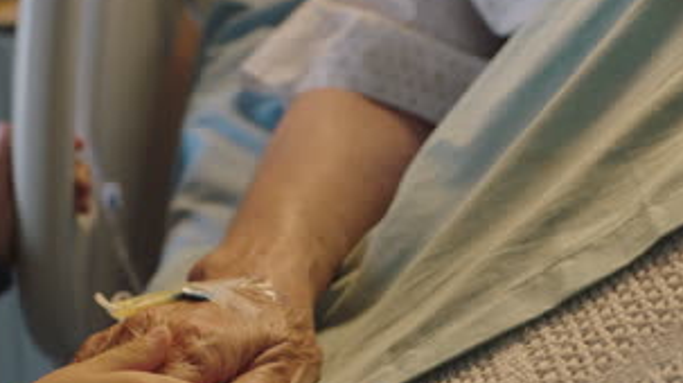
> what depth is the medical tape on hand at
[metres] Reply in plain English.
Relative to the camera, the medical tape on hand sits at a depth of 0.731 meters.
